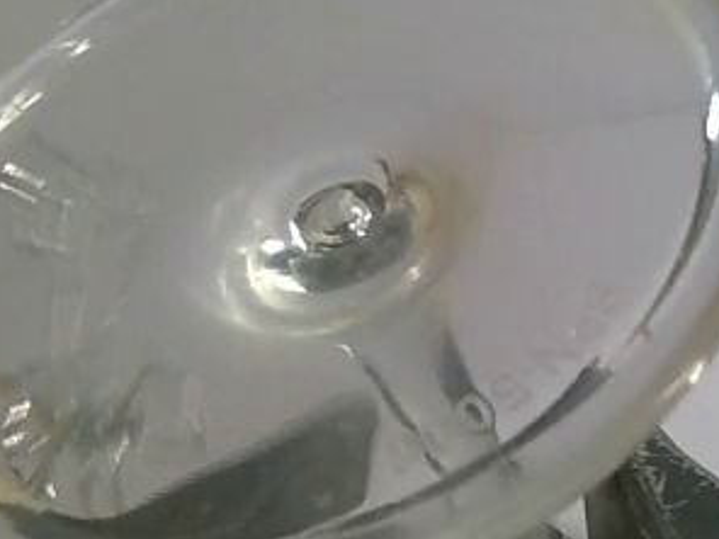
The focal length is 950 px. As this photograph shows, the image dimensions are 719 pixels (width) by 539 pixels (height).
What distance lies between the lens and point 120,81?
9.3 centimetres

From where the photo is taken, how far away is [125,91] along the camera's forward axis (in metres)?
0.093

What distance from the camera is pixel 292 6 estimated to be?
0.093 meters

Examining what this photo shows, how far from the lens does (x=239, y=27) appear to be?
0.308 ft
